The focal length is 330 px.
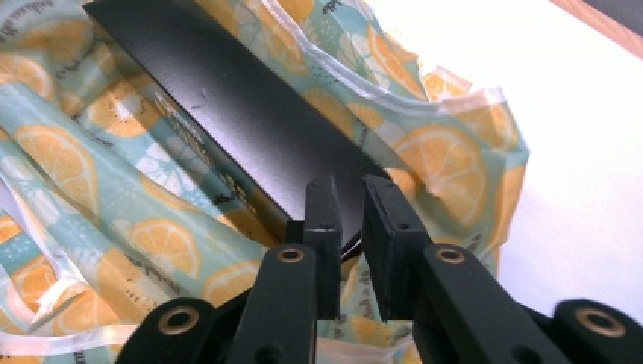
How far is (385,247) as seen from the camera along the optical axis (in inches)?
2.99

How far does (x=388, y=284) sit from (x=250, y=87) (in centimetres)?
12.3

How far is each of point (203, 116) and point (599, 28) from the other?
1.389 feet

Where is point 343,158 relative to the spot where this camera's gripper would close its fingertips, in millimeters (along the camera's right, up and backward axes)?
(2, 17, -40)

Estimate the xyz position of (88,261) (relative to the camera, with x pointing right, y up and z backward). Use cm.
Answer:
(-9.4, -3.3, -13.3)

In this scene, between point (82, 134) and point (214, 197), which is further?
point (214, 197)

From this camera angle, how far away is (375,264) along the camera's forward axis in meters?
0.085

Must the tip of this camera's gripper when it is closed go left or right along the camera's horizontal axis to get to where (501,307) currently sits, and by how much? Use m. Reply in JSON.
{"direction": "right", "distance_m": 0.021}

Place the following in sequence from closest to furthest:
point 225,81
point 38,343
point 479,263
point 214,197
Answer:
point 479,263 < point 38,343 < point 225,81 < point 214,197

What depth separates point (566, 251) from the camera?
0.208 metres

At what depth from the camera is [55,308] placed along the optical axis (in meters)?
0.125

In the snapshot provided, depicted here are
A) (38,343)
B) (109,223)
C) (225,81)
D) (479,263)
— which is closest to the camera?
(479,263)

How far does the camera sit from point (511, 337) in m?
0.048

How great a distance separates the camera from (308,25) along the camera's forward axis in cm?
17.0

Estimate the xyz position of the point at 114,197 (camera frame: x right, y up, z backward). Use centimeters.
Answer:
(-8.8, -0.7, -14.0)

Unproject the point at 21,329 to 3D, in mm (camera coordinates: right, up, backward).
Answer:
(-131, -65, -144)

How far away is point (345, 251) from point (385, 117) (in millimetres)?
66

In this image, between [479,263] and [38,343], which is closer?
[479,263]

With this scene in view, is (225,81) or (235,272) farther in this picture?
(225,81)

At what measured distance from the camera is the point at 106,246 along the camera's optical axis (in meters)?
0.138

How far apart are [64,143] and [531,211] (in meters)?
0.263

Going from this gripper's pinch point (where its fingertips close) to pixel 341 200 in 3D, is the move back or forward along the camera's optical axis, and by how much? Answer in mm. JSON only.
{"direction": "forward", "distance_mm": 30}

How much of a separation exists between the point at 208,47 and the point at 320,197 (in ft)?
0.405

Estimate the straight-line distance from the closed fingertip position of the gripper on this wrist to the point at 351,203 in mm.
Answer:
31

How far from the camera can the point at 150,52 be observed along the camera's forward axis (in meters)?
0.164

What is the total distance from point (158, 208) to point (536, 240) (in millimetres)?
219

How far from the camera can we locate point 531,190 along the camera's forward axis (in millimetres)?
224
